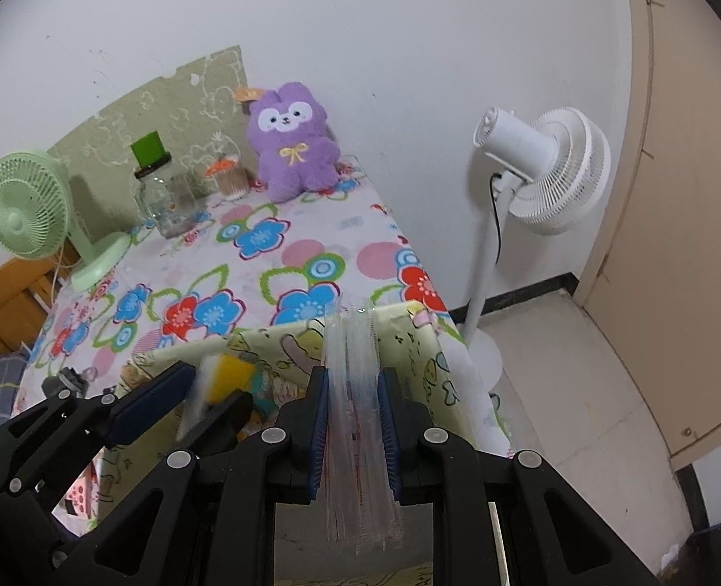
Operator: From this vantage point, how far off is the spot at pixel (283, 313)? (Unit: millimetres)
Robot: 305 millimeters.
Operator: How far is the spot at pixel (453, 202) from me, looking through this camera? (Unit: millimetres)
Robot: 732 millimeters.
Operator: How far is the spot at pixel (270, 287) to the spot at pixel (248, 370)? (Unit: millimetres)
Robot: 207 millimeters.
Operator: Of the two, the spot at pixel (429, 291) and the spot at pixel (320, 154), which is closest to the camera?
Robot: The spot at pixel (429, 291).
